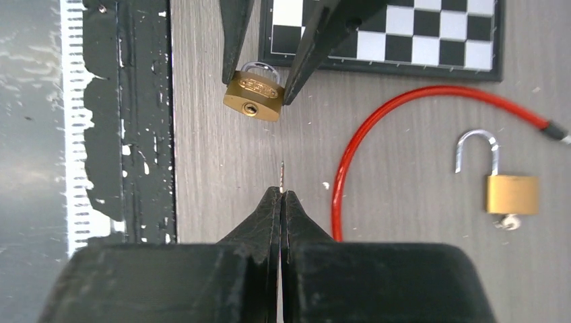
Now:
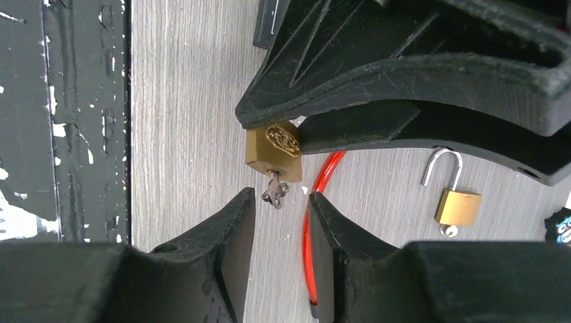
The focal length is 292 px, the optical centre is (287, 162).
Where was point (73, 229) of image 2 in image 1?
[134, 229]
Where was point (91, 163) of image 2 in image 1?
[147, 174]
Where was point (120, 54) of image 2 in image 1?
[165, 90]
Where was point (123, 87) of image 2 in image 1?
[168, 113]
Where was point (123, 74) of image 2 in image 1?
[168, 103]
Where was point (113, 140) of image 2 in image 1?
[162, 154]
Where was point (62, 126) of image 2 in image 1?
[128, 146]
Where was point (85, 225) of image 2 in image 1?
[143, 226]
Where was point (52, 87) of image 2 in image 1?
[122, 119]
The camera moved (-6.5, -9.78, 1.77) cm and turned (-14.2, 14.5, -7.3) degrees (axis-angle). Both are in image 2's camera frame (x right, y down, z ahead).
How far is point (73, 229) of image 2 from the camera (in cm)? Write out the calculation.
Match in image 1: (134, 229)
Lens distortion: small
Without the rotation = (134, 229) rotated by (14.2, -14.5, 7.3) degrees = (23, 132)
Shift in y = 132 − 229 = -97 px
Pixels from centre = 132 − 162 = -30 px
Depth = (focal length × move down − pixels from centre × move ahead) / shift = (292 × (-9.78) − (-30) × 1.77) / (-97) = (-2855.76 − (-53.1)) / (-97) = -2802.66 / (-97) = 28.9 cm
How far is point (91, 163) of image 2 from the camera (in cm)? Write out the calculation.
Match in image 1: (147, 174)
Lens distortion: small
Without the rotation = (147, 174) rotated by (14.2, -14.5, 7.3) degrees = (39, 68)
Shift in y = 68 − 163 = -95 px
Pixels from centre = 68 − 162 = -94 px
Depth = (focal length × move down − pixels from centre × move ahead) / shift = (292 × (-9.78) − (-94) × 1.77) / (-95) = (-2855.76 − (-166.38)) / (-95) = -2689.38 / (-95) = 28.3 cm
